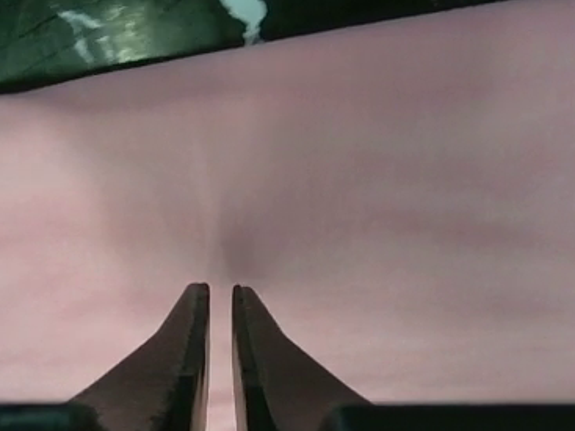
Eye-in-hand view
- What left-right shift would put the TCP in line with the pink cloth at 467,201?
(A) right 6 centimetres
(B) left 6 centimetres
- (A) right 6 centimetres
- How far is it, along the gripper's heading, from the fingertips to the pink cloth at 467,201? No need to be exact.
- 1 centimetre
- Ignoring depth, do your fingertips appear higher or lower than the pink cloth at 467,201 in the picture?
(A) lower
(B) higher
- (A) lower
